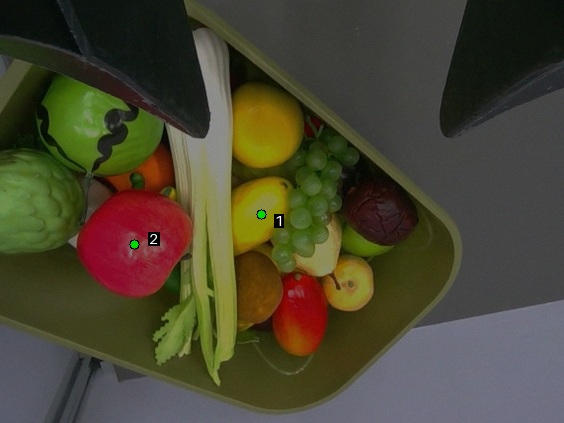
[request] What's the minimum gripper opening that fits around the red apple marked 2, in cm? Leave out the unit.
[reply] 6.7
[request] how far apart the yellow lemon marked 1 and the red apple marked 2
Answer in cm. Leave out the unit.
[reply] 11.0
